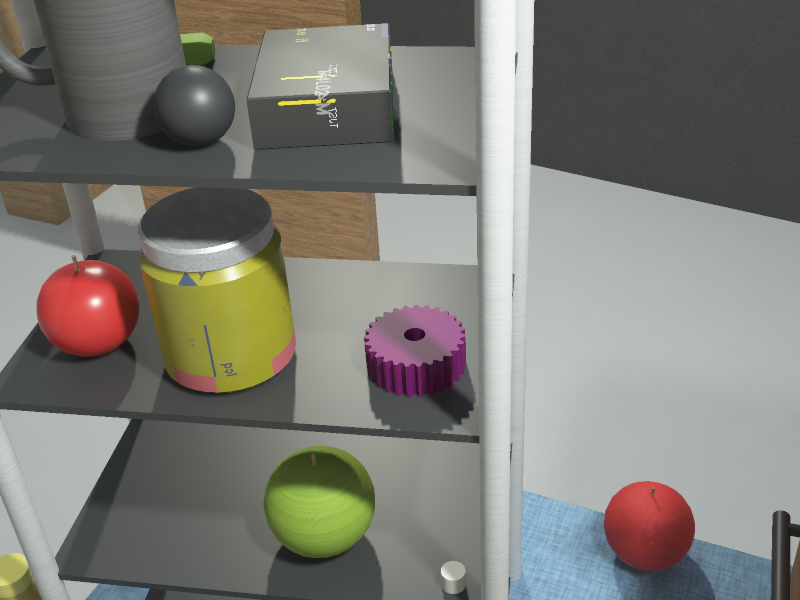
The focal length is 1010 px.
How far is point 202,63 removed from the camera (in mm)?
595

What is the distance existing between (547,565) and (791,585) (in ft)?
0.65

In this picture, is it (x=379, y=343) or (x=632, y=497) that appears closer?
(x=379, y=343)

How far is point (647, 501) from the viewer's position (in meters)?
0.83

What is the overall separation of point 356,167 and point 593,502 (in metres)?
1.74

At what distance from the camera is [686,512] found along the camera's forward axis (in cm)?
83.5

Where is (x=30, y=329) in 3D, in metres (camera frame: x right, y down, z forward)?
(-0.996, 0.080, 2.717)

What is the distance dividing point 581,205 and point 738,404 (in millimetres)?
962

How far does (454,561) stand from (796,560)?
0.30 metres

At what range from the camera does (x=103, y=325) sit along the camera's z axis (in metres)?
0.60

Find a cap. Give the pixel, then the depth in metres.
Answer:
[453, 577], 0.649 metres

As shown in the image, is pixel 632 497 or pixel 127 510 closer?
pixel 127 510

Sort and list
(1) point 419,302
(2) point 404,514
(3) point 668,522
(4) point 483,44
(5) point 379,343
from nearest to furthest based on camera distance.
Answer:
(4) point 483,44, (5) point 379,343, (1) point 419,302, (2) point 404,514, (3) point 668,522

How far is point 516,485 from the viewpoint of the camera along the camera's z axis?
0.79 metres

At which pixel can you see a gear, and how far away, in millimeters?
(415, 350), 577 millimeters

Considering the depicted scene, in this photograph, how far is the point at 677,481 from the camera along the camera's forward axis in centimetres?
213.8

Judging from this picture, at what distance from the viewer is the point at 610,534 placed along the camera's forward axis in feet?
2.77

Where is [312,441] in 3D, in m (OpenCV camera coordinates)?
(-0.068, 0.109, 0.780)

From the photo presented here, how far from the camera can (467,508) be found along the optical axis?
28.14 inches
